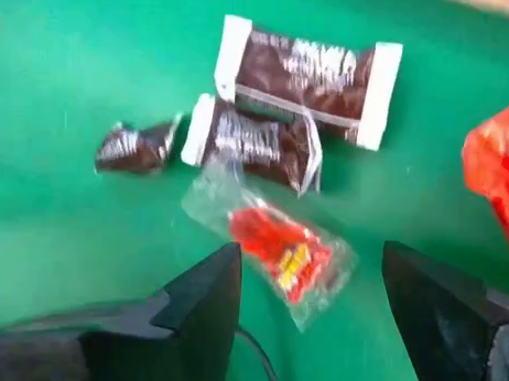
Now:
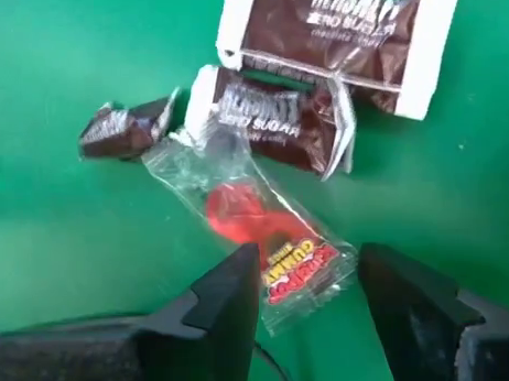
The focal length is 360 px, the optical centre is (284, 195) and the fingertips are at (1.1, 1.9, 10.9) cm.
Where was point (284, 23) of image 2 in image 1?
[269, 67]
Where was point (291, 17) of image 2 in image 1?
[275, 62]
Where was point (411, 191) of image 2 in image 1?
[369, 205]
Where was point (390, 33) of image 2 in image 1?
[351, 81]
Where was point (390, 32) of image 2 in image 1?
[351, 80]
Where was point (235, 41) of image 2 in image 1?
[230, 77]
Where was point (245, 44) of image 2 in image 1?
[238, 80]
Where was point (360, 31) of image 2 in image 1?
[328, 77]
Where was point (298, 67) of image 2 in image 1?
[279, 103]
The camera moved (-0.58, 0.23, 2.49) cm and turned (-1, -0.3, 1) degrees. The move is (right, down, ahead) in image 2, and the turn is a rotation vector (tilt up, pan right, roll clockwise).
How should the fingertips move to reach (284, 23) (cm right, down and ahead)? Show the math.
Match in image 1: (269, 67)
Lens distortion: small
With the camera's turn undone = (269, 67) rotated by (1, 0.3, -1) degrees = (268, 60)
Shift in y = 60 - 23 = 37 px
Pixels from centre = 60 - 195 = -135 px
Depth = (focal length · move down - pixels from centre · move ahead) / shift = (360 · 0.23 - (-135) · 2.49) / 37 = (82.8 - (-336.15)) / 37 = 418.95 / 37 = 11.3 cm
Right of the camera = (x - centre x) · depth / focal length = (284 - 284) · 11.3 / 360 = 0.0 cm
Down from the camera = (y - centre y) · depth / focal length = (23 - 195) · 11.3 / 360 = -5.4 cm
Offset = (right, down, depth) - fingertips = (0.0, -5.4, 11.3) - (1.1, 1.9, 10.9) = (-1.1, -7.3, 0.4) cm
Would the fingertips close on that exact spot? no
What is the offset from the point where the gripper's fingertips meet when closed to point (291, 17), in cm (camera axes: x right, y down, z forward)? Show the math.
Match in image 1: (275, 62)
Lens distortion: small
With the camera's turn undone = (275, 62) rotated by (1, 0.3, -1) degrees = (274, 55)
Shift in y = 55 - 17 = 38 px
Pixels from centre = 55 - 195 = -140 px
Depth = (focal length · move down - pixels from centre · move ahead) / shift = (360 · 0.23 - (-140) · 2.49) / 38 = (82.8 - (-348.6)) / 38 = 431.4 / 38 = 11.4 cm
Right of the camera = (x - centre x) · depth / focal length = (291 - 284) · 11.4 / 360 = 0.2 cm
Down from the camera = (y - centre y) · depth / focal length = (17 - 195) · 11.4 / 360 = -5.6 cm
Offset = (right, down, depth) - fingertips = (0.2, -5.6, 11.4) - (1.1, 1.9, 10.9) = (-0.9, -7.5, 0.5) cm
Would the fingertips close on that exact spot? no
